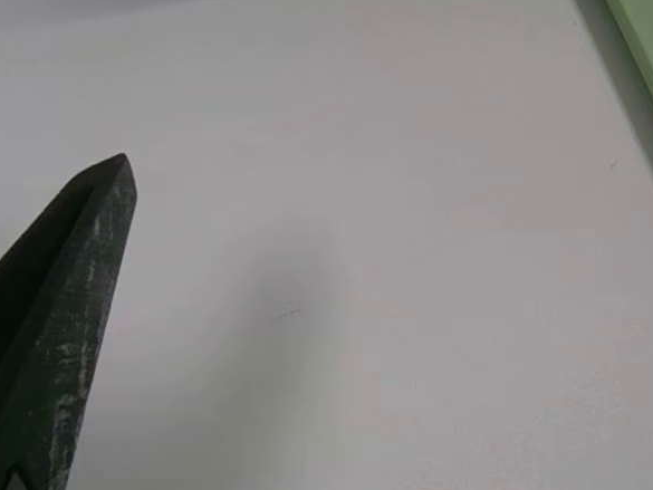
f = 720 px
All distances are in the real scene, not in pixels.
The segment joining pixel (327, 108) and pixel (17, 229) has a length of 11.4 centimetres.
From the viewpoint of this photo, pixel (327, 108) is 26.0 centimetres away.
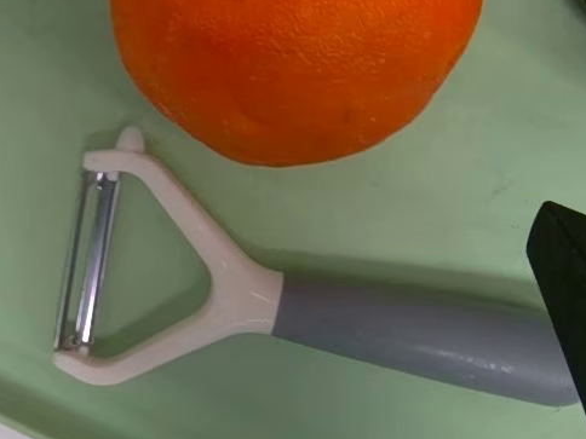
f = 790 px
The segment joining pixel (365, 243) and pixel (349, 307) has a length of 2.2 centimetres.
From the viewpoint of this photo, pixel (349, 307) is 20.5 centimetres away.
